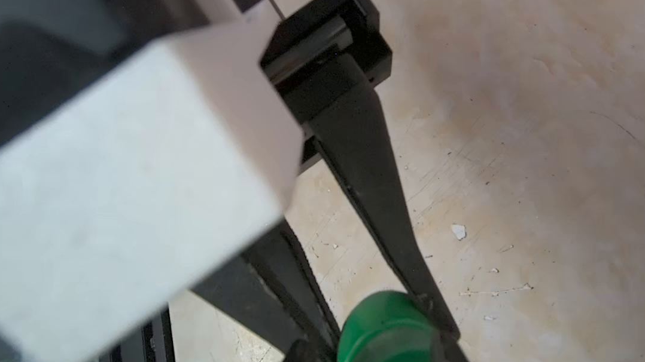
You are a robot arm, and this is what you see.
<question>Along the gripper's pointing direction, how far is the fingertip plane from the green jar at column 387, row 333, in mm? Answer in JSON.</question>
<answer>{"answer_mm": 9}</answer>
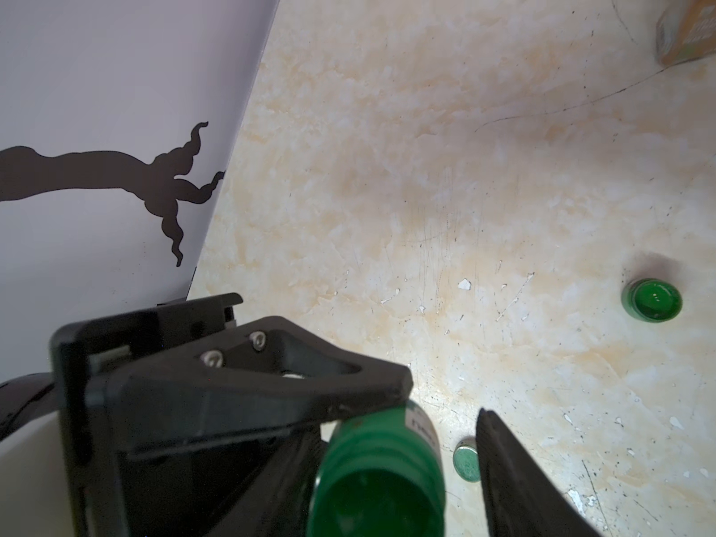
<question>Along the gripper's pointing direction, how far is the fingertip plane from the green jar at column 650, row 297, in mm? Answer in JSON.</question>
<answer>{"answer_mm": 139}</answer>
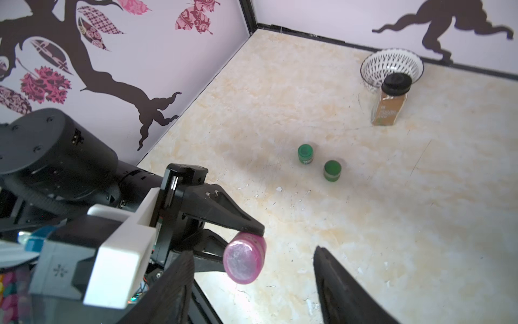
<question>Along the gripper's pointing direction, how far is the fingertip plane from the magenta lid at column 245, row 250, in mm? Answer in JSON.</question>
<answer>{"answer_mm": 36}</answer>
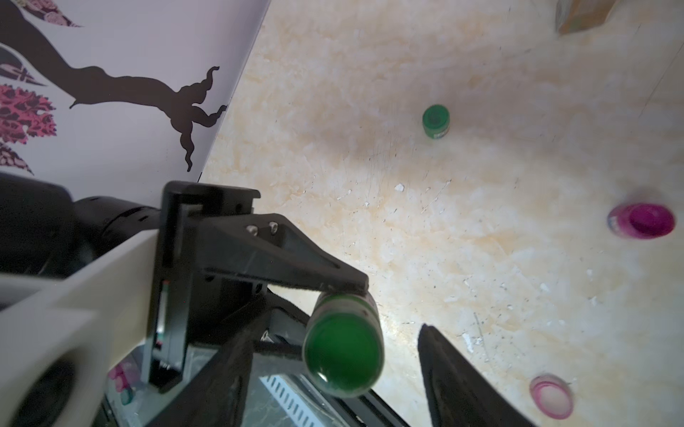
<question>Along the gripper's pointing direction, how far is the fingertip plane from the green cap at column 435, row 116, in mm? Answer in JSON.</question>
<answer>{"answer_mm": 268}</answer>
